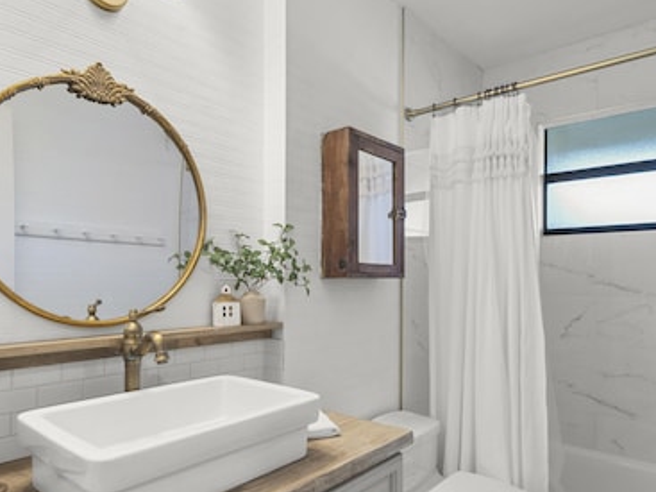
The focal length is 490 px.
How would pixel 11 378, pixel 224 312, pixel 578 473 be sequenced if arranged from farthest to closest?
1. pixel 578 473
2. pixel 224 312
3. pixel 11 378

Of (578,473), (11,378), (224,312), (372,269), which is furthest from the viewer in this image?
(578,473)

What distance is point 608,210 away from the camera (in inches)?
104

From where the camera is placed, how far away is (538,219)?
2854 millimetres

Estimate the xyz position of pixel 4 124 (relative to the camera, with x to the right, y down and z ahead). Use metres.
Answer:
(-0.76, -0.28, 1.17)

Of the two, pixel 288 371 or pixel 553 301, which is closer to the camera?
pixel 288 371

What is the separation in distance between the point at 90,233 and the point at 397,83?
1.58 metres

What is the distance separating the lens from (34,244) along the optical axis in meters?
1.20

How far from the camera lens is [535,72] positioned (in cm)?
286

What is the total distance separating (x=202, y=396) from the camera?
125 centimetres

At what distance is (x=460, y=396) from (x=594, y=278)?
1.10 metres

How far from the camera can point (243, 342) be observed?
5.27ft

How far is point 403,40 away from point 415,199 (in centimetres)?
74

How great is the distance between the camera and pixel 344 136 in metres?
1.85

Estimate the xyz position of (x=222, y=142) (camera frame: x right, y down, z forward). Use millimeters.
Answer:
(-353, -339, 1665)

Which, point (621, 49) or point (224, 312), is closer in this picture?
point (224, 312)

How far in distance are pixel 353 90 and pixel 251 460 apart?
1.58 metres

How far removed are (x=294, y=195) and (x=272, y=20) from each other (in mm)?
630

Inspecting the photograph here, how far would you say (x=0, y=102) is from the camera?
1.17 meters

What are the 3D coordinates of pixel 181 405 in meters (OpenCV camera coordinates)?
(-0.37, 0.41, 1.20)

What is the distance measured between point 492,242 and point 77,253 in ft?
5.01

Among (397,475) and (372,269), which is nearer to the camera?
(397,475)

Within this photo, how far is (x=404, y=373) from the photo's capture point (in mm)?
2277
